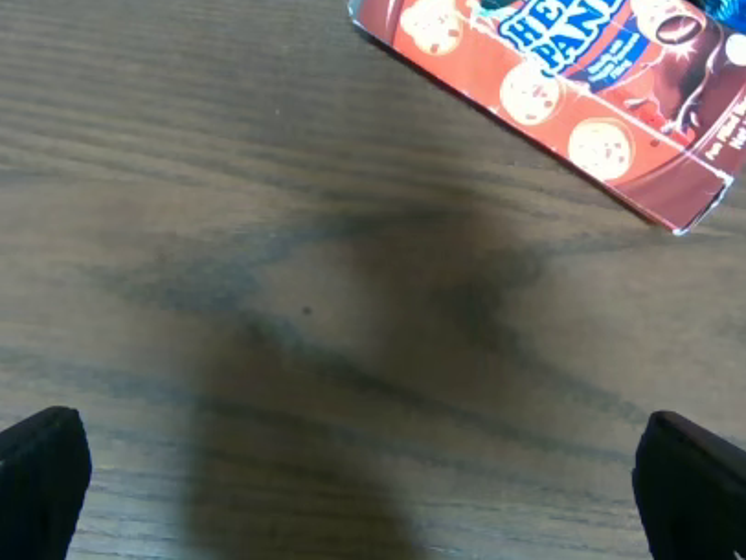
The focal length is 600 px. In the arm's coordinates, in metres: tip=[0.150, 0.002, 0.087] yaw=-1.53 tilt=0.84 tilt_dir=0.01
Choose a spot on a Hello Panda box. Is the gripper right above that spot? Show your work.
Hello Panda box: pixel (574, 56)
Going straight down, the gripper lands at: (341, 457)
Gap right in the picture ~ 0.074 m
Gap up in the picture ~ 0.125 m
Picture right, in the arm's axes = (cos(yaw), sin(yaw)) = (cos(-1.53), sin(-1.53)) = (0.041, -0.999)
Picture up, in the arm's axes = (-sin(yaw), cos(yaw)) = (0.999, 0.041)
Move = gap right * picture right + gap up * picture up = 0.074 * (0.041, -0.999) + 0.125 * (0.999, 0.041) = (0.128, -0.069) m
New position = tip + move = (0.150, 0.002) + (0.128, -0.069) = (0.278, -0.067) m
Length of the move = sqrt(0.128**2 + (-0.069)**2) = 0.145 m
Lined up (within 0.02 m)? 0.145 >= 0.02, so no
